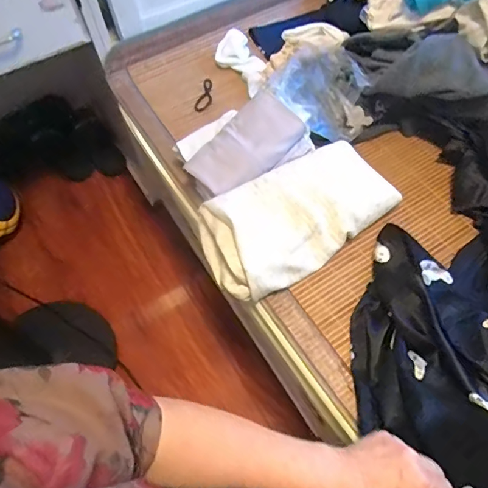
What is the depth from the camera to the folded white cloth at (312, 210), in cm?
78.2
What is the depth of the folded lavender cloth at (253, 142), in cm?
81.8
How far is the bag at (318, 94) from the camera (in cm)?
88.8
